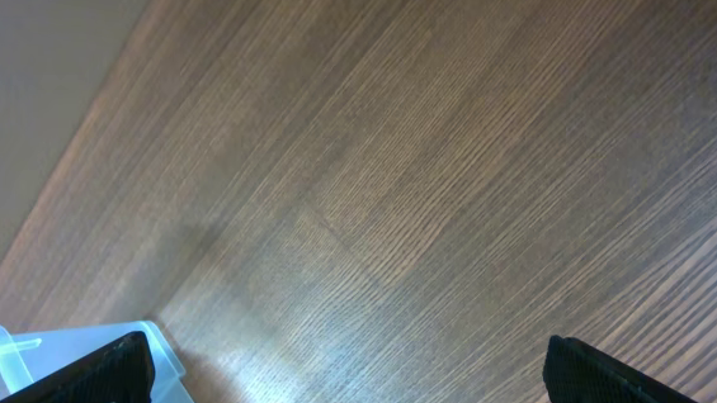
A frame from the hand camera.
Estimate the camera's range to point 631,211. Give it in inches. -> 10.1 inches
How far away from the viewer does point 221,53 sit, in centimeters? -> 38.6 centimeters
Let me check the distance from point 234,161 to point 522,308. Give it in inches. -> 10.5 inches
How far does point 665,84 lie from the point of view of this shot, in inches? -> 10.0 inches
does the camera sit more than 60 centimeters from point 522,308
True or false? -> False
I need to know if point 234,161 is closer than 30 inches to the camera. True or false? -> True
